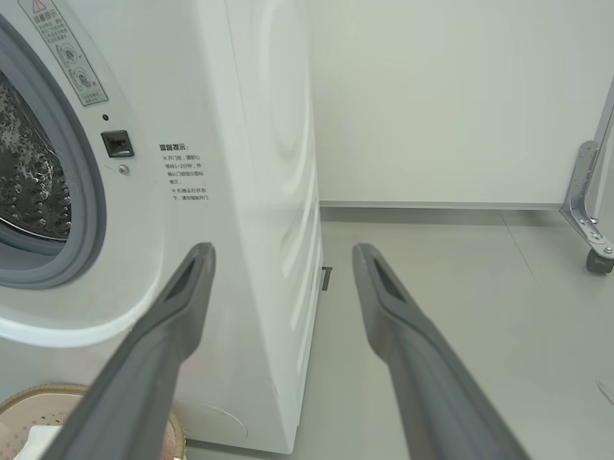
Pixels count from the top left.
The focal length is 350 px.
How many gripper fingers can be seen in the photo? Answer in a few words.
Two gripper fingers
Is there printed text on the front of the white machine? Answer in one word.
Yes
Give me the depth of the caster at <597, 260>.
Approximately 30.9 inches.
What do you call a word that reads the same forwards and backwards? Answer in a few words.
A palindrome
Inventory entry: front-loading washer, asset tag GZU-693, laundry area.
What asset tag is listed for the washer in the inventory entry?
The asset tag listed for the washer is GZU-693.
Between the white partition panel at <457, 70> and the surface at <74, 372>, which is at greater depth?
The white partition panel at <457, 70>.
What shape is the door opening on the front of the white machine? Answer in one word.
Round
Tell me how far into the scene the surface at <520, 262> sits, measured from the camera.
Approximately 33.6 inches.
